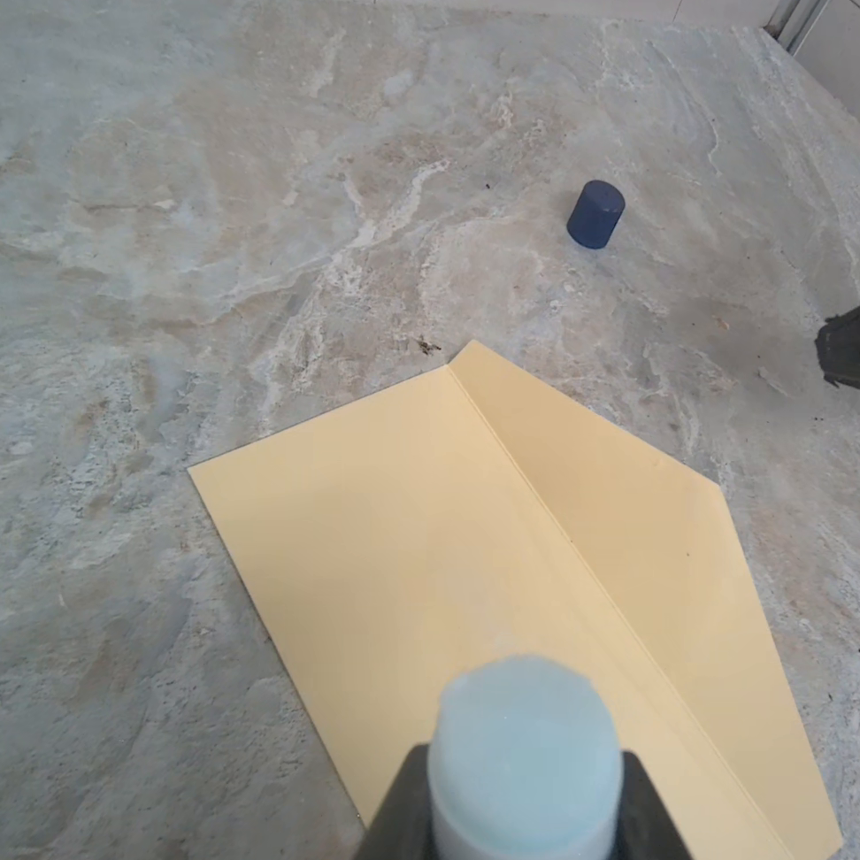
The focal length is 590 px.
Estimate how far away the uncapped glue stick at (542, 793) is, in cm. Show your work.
True size ≈ 2.2 cm
Edge pixels: (429, 793), (620, 793)
Apparent size = 620 - 429 = 191 px
Depth = focal length × true size / apparent size = 590 × 2.2 / 191 = 6.8 cm
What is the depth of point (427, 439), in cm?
24.2
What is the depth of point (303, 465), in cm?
22.0
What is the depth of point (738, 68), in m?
0.54
